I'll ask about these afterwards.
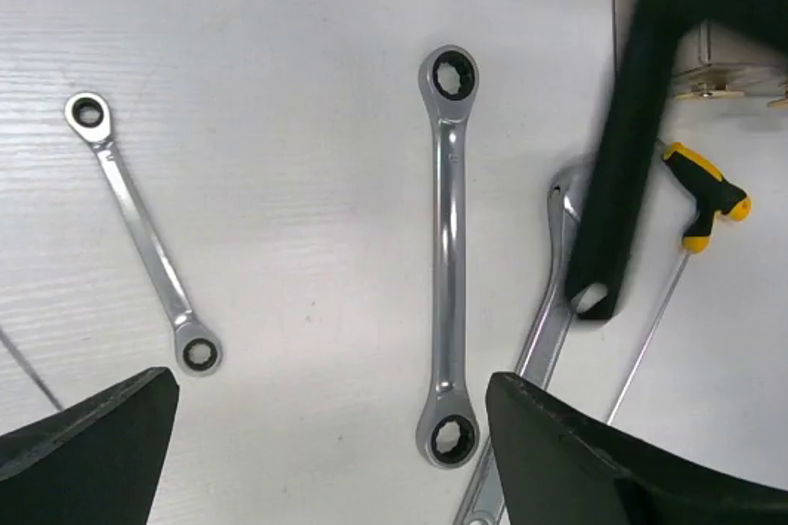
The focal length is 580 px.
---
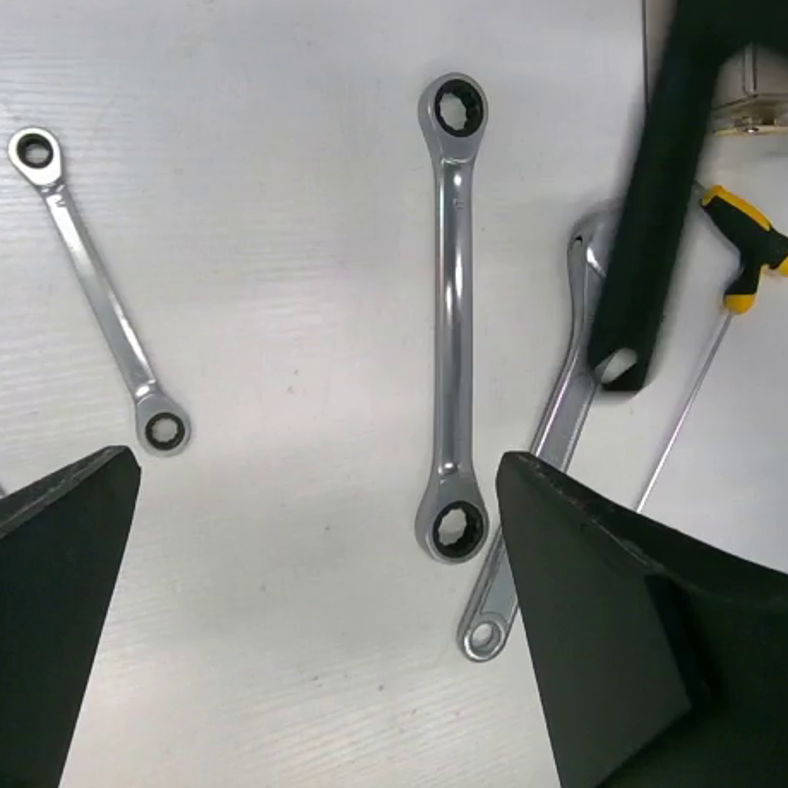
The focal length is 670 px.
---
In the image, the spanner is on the left.
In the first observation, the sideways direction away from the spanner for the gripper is right.
